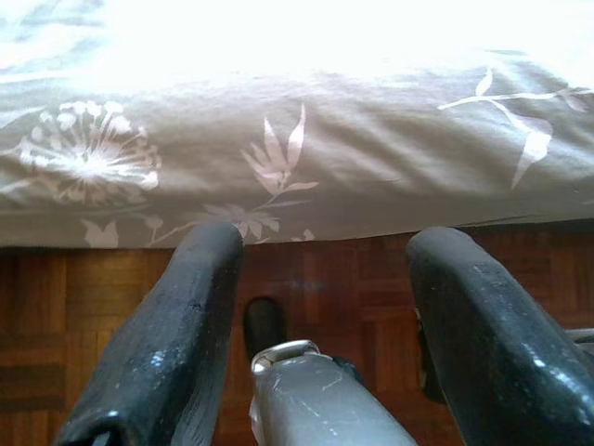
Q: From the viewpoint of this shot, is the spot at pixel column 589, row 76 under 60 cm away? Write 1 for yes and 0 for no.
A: 1
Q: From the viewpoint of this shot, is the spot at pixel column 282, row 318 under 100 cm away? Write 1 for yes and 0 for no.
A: 1
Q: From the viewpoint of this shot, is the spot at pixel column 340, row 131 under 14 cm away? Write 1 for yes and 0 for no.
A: 0
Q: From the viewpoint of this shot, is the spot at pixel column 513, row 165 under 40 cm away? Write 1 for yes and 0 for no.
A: 1
